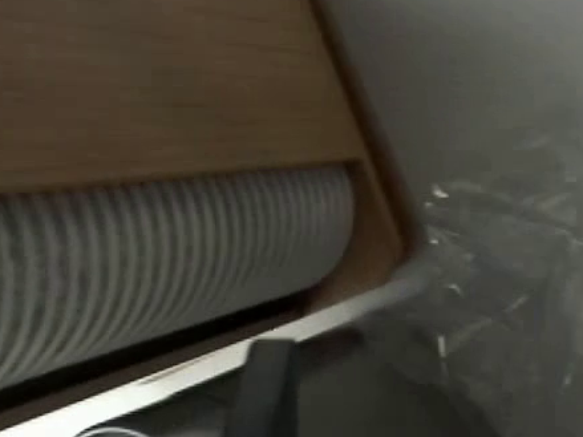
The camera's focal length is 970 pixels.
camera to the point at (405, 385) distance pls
Approx. 19.2 inches.
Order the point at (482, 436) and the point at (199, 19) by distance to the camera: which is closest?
The point at (199, 19).
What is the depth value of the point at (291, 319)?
Approx. 19.0 inches.
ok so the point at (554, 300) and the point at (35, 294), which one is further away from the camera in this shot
The point at (554, 300).
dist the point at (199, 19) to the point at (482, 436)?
Approx. 9.6 inches.
